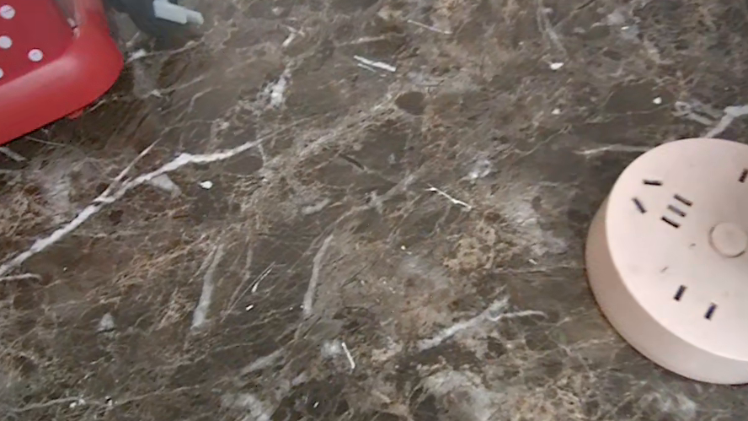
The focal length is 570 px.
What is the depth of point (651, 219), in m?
0.25
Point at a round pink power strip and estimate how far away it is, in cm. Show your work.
Position in the image: (710, 220)
Opposite edges: (691, 139), (734, 383)
Size in pixels = √((734 - 691)² + (383 - 139)²) = 248 px
Physical size ≈ 10.3 cm
Distance = focal length · physical size / size in pixels = 570 · 10.3 / 248 = 23.7 cm
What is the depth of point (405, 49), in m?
0.34
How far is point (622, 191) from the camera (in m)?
0.26
